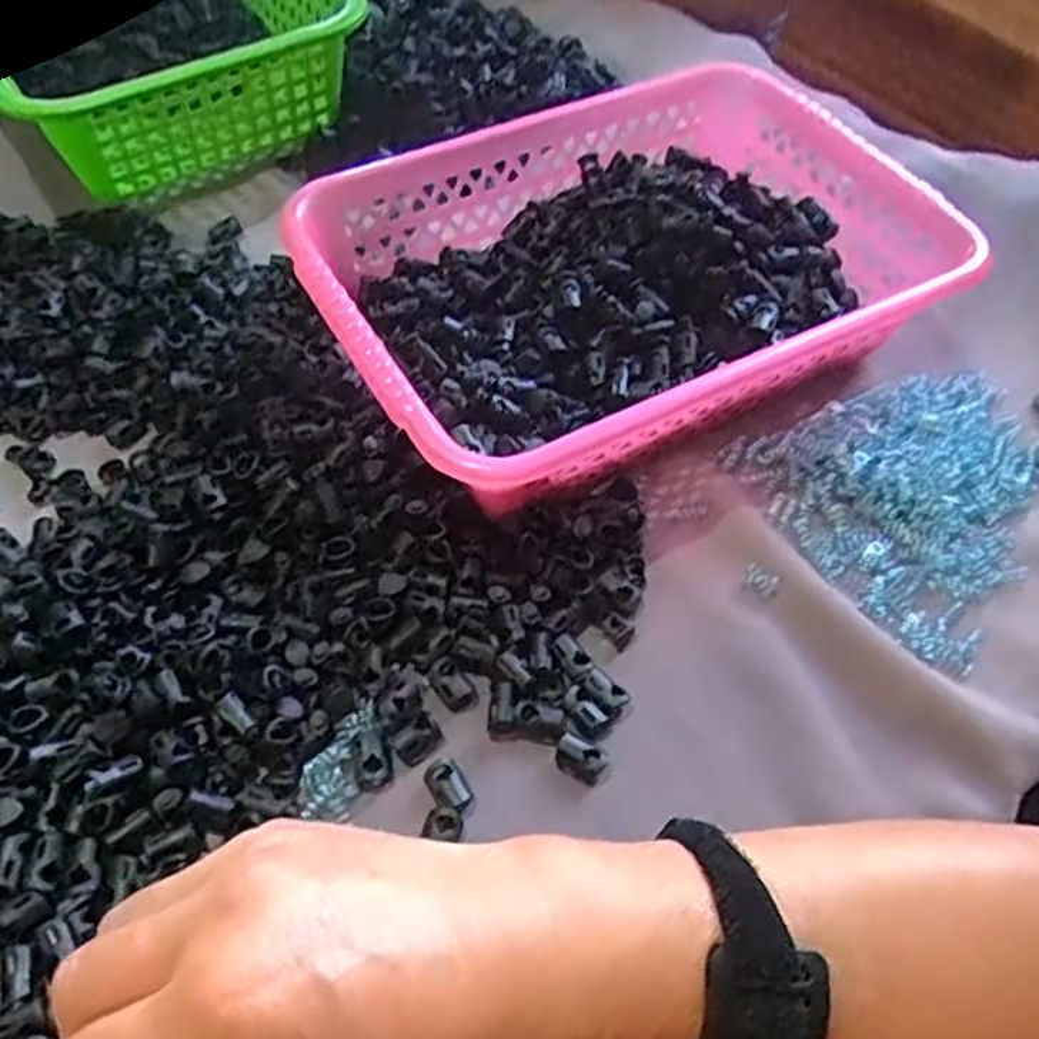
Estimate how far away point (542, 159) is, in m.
0.429
